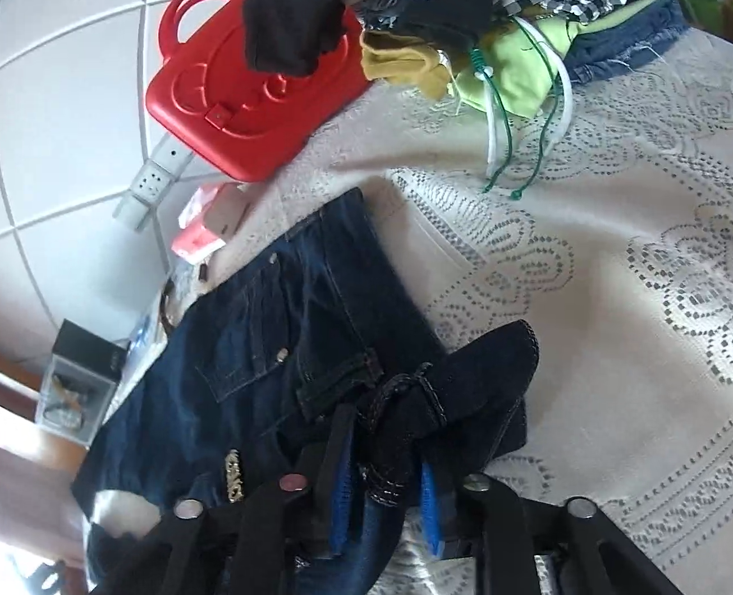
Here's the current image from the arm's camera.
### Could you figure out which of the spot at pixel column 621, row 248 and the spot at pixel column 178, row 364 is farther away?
the spot at pixel column 178, row 364

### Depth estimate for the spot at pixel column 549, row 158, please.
17.2 centimetres

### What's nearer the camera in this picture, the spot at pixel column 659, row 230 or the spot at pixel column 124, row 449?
the spot at pixel column 659, row 230

